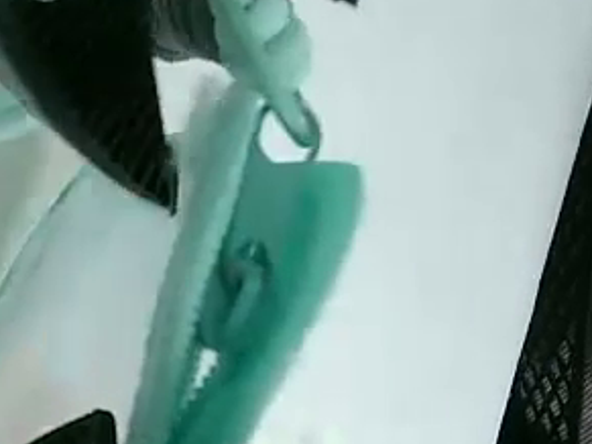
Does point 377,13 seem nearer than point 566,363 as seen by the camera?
Yes

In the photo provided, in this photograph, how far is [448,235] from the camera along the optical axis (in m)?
0.518

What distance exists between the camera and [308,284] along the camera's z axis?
133 millimetres

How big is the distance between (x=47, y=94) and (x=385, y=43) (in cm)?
31.7

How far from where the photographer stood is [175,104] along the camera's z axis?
35.6 centimetres

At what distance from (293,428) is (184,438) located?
1.135 feet

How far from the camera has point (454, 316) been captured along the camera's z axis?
544 mm

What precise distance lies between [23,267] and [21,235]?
0.039 feet

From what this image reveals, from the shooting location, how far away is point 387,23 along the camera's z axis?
441 mm

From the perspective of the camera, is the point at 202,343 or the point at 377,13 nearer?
the point at 202,343

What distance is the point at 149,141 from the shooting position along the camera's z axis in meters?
0.162

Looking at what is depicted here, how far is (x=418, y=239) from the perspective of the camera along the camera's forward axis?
50.0 cm

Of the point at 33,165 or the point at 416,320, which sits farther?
the point at 416,320

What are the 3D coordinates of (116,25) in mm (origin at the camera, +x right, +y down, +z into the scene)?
(-27, -30, 141)

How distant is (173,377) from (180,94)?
0.789ft

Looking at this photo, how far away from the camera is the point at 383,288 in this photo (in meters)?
0.487

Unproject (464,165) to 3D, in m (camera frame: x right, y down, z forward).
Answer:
(0.090, -0.029, 0.513)
